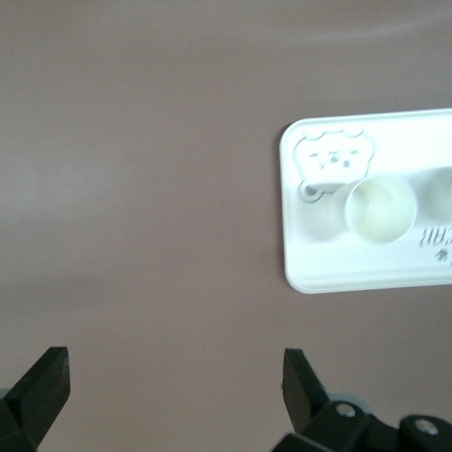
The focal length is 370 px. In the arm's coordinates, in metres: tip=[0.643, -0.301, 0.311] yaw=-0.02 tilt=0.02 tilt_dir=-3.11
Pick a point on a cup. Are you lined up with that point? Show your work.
Cup: pixel (377, 206)
Going straight down, the gripper lands at: (195, 255)
Offset right in the picture ≈ 0.234 m
Offset up in the picture ≈ 0.062 m
Picture right, in the arm's axes = (cos(yaw), sin(yaw)) = (cos(-0.02), sin(-0.02)) = (1.000, -0.020)
Picture up, in the arm's axes = (-sin(yaw), cos(yaw)) = (0.020, 1.000)
Move = offset right * picture right + offset up * picture up = 0.234 * (1.000, -0.020) + 0.062 * (0.020, 1.000) = (0.235, 0.057) m
New position = tip + move = (0.643, -0.301) + (0.235, 0.057) = (0.878, -0.244) m
Distance to move = sqrt(0.235^2 + 0.057^2) = 0.242 m
Lined up (within 0.02 m)? 0.242 >= 0.02, so no
